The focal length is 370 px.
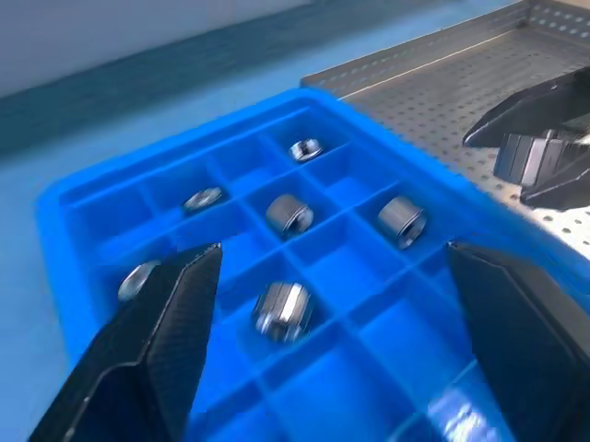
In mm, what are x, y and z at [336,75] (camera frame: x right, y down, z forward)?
(46, -165, 403)

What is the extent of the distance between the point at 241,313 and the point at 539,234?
17.5 centimetres

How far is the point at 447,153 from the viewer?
34.0 centimetres

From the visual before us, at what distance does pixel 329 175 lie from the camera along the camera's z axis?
291 mm

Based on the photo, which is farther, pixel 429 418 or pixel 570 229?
pixel 570 229

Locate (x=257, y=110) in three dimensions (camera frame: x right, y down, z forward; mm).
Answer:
(-31, -90, 293)

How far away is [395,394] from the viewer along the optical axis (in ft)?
0.55

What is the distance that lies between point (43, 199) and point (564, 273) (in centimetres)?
31.1

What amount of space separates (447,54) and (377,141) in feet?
0.98

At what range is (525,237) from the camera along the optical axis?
0.635 feet

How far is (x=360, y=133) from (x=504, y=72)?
11.45 inches

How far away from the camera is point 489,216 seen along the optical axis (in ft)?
0.68

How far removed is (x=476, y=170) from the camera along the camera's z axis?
31.9 cm

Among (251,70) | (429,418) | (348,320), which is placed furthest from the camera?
(251,70)

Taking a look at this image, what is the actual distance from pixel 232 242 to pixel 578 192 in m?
0.20

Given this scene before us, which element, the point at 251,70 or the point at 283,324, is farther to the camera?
the point at 251,70

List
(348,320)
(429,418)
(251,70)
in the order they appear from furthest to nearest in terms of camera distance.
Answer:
1. (251,70)
2. (348,320)
3. (429,418)

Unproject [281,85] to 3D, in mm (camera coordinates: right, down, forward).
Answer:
(-17, -173, 454)

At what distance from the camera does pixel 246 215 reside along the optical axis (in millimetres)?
253

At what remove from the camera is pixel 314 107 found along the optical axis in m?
0.31

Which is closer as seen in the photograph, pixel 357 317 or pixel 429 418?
pixel 429 418

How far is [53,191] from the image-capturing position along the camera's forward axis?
0.24 metres

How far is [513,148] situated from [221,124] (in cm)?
20.2
